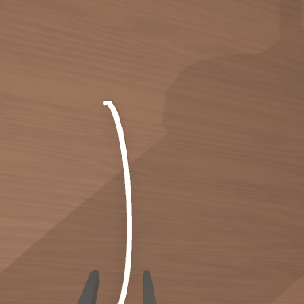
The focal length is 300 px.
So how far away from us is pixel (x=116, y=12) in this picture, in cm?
Somewhere near 31 centimetres.
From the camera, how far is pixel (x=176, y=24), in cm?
I'd estimate 33 centimetres.
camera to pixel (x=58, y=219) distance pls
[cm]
Roughly 28 centimetres.
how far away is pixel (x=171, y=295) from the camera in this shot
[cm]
Approximately 30 centimetres.
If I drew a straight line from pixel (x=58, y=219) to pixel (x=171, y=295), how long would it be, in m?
Approximately 0.13 metres.
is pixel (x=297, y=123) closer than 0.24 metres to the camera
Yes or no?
no
